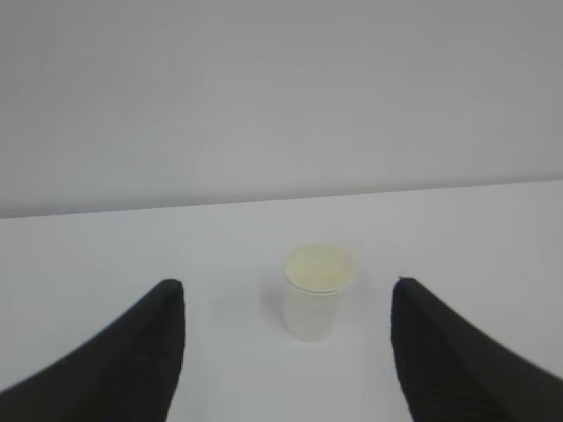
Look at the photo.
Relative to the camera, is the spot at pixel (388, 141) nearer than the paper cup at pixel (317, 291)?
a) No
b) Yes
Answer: a
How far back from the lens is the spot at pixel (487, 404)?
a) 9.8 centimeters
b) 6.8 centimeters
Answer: b
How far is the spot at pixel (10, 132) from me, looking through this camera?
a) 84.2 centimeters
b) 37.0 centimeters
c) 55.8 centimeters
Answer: c
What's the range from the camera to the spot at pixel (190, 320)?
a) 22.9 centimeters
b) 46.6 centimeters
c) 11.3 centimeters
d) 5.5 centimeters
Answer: b
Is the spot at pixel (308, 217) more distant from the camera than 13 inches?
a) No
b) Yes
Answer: b
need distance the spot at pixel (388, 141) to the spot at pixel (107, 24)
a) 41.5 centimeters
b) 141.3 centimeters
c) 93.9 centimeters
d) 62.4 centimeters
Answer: a
